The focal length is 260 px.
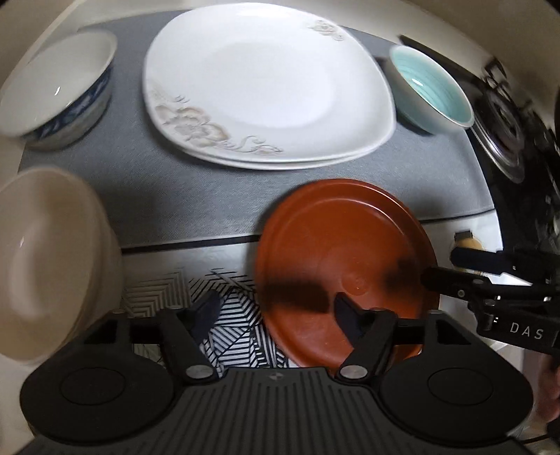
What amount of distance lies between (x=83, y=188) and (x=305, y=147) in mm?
147

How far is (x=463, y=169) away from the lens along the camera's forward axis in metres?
0.249

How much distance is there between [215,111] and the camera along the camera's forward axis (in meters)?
0.182

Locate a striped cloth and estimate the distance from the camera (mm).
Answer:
(238, 315), 159 mm

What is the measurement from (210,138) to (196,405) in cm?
15.6

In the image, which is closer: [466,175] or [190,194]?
[190,194]

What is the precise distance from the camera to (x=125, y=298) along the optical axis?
14.6 cm

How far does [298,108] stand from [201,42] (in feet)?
0.388

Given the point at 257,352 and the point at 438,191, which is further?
the point at 438,191

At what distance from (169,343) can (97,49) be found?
0.231 metres

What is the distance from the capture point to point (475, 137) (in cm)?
28.5

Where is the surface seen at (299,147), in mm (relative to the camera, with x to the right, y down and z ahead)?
(14, -62, 178)

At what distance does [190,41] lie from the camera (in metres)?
0.185

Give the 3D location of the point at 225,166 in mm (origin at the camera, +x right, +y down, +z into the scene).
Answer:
(-38, -50, 182)

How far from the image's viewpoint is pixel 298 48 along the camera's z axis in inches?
8.76

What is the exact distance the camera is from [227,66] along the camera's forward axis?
0.199 m

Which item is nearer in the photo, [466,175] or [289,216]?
[289,216]

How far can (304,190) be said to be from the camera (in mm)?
179
